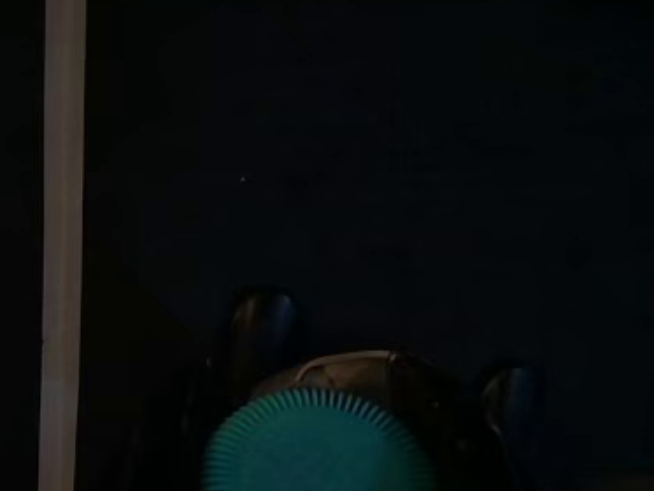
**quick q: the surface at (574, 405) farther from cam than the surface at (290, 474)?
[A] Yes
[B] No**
[A] Yes

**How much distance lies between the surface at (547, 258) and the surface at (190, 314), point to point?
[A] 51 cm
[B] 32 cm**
[B] 32 cm

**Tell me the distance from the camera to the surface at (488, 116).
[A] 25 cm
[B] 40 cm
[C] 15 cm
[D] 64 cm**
[D] 64 cm

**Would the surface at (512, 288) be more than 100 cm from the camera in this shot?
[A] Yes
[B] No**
[B] No

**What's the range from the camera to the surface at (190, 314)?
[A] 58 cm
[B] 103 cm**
[A] 58 cm

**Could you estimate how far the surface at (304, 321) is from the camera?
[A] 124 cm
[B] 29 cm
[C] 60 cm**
[C] 60 cm

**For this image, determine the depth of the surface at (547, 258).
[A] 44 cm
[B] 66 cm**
[B] 66 cm

